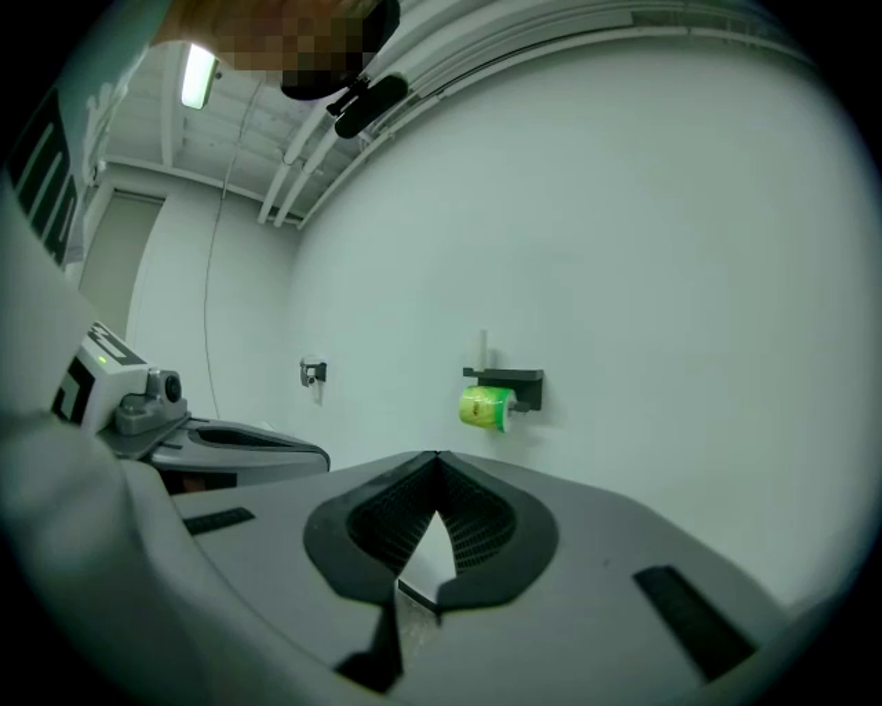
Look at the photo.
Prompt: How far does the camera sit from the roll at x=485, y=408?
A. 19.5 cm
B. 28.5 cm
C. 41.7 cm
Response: C

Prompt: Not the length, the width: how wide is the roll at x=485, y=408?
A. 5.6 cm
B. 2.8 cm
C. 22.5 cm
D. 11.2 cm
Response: D

